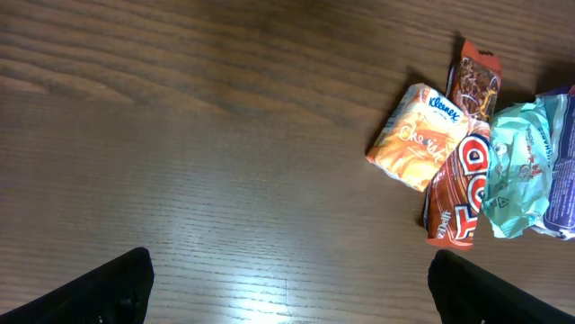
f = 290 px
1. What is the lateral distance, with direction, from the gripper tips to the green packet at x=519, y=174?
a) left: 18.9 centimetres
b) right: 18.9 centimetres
b
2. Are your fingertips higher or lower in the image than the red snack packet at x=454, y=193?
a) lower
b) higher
a
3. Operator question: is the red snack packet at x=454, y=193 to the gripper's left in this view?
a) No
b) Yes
a
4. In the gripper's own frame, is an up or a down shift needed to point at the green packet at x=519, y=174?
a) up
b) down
b
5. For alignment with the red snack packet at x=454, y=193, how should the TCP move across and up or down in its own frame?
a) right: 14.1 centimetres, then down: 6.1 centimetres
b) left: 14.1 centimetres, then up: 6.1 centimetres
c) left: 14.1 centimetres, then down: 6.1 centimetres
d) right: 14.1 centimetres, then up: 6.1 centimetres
a
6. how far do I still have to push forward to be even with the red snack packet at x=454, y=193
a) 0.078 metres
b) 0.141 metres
b
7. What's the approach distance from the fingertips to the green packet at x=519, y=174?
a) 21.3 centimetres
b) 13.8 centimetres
b
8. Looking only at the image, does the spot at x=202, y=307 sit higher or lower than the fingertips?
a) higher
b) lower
b
